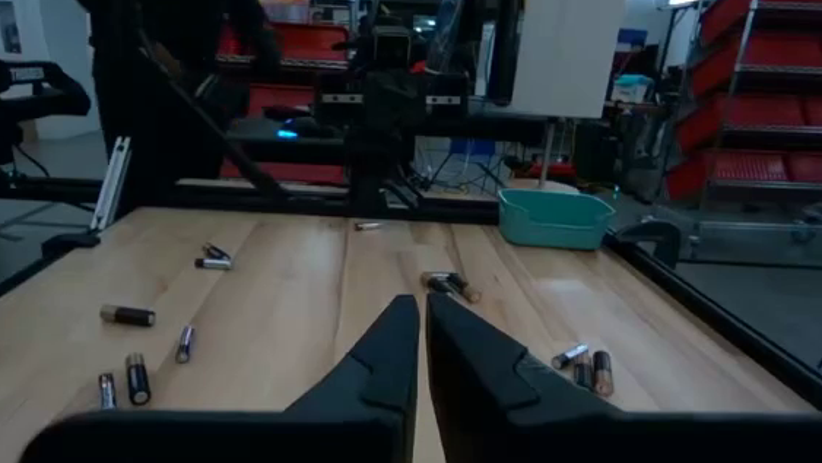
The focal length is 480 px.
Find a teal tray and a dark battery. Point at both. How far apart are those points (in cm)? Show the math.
Teal tray: pixel (581, 212), depth ~ 73.5 cm
Dark battery: pixel (114, 314), depth ~ 43.0 cm
Difference in the image plane ~ 57.1 cm
Depth difference = 73.5 - 43.0 = 30.5 cm
Straight-line distance = sqrt(difference in the image plane**2 + depth difference**2) = sqrt(57.1**2 + 30.5**2) = 64.7 cm
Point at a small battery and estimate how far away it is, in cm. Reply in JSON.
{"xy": [137, 377], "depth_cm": 34.4}
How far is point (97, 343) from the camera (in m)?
0.397
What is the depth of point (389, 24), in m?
0.607
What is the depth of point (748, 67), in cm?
242.5
